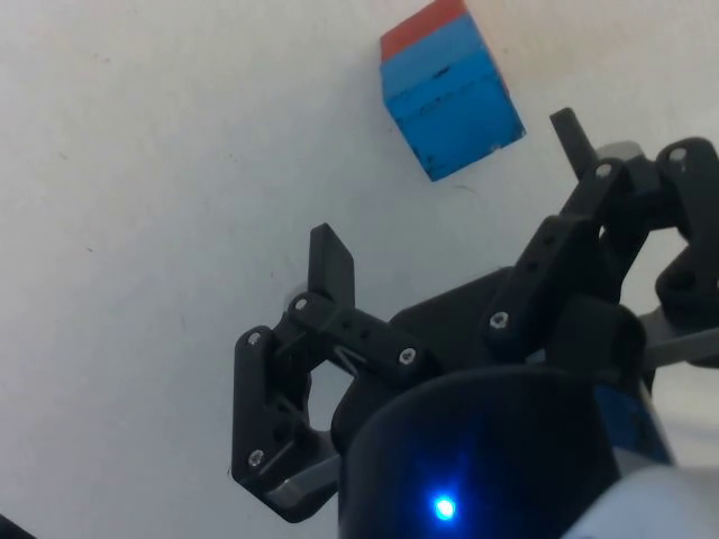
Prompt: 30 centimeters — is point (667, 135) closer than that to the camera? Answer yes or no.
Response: no

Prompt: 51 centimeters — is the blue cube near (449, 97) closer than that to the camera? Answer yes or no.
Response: yes

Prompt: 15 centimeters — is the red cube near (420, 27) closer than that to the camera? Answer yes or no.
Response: no

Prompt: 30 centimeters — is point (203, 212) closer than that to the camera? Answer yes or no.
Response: no

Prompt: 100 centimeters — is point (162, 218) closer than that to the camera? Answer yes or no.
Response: yes

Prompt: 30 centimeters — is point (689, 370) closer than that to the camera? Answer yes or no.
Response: no

